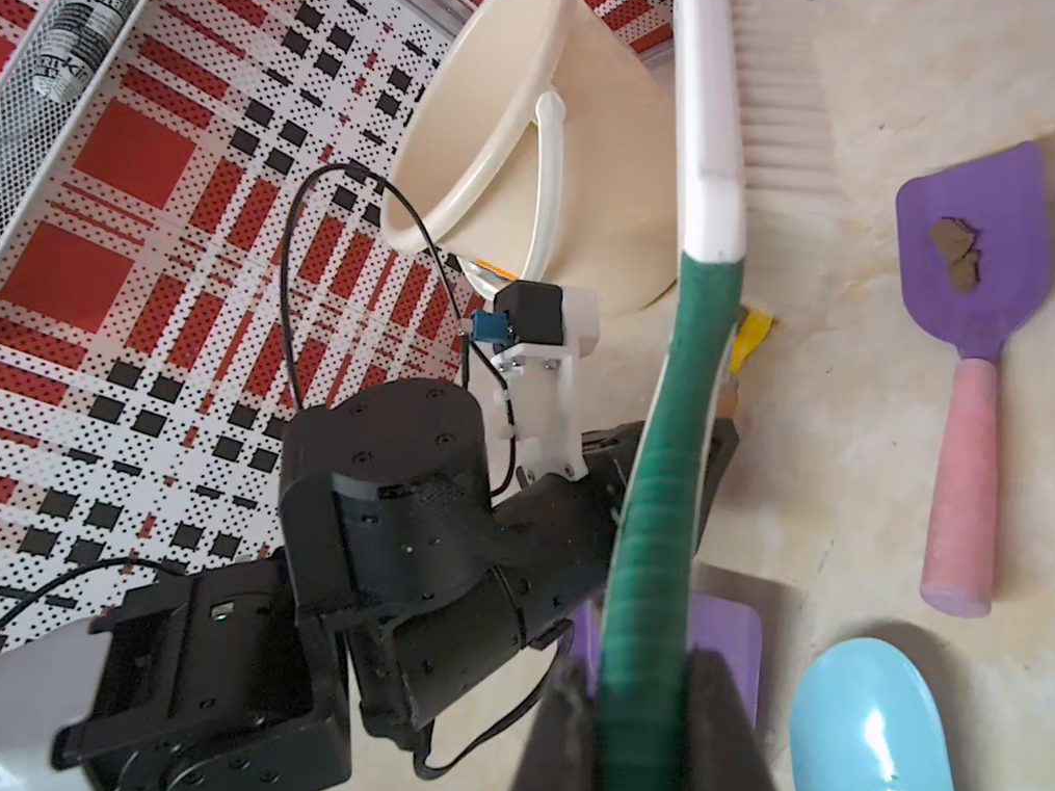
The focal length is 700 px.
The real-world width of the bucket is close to 7 inches.
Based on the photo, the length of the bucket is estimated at 10 inches.
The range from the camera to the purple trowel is 14 inches.
